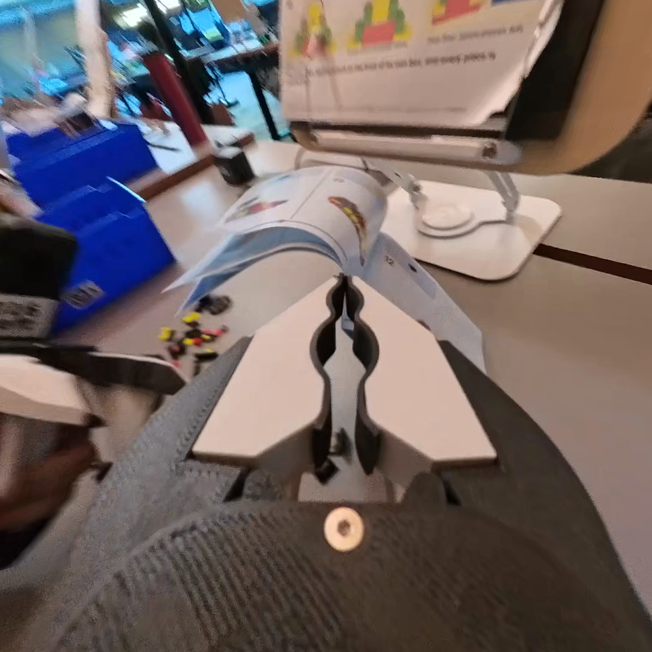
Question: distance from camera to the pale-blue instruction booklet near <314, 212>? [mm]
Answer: Approximately 149 mm.

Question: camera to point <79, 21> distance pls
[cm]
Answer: Approximately 104.3 cm.

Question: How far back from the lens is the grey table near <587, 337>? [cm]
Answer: Approximately 25.4 cm.

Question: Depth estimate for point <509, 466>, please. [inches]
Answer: Approximately 2.5 in.

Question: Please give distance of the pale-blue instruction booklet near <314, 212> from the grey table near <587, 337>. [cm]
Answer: Approximately 25.4 cm.

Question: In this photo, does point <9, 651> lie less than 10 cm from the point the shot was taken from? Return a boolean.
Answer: False

